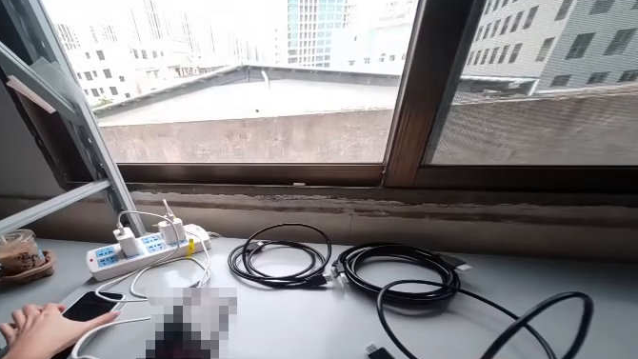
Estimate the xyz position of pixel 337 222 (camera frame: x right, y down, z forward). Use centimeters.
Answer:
(3.5, 10.8, 59.2)

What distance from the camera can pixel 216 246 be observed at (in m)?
0.526

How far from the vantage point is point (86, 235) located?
59.5 cm

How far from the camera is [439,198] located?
579mm

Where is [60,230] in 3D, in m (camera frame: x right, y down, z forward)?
(-0.609, 0.144, 0.575)

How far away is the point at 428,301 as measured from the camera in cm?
41.0

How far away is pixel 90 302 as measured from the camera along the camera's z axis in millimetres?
347

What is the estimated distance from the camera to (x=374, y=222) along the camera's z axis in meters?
0.587

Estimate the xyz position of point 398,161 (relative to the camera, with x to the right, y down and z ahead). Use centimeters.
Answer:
(12.0, -3.3, 55.5)

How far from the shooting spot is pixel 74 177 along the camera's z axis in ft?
2.127

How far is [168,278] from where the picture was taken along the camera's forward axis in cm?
41.5

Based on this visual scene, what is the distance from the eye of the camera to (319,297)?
0.410 m
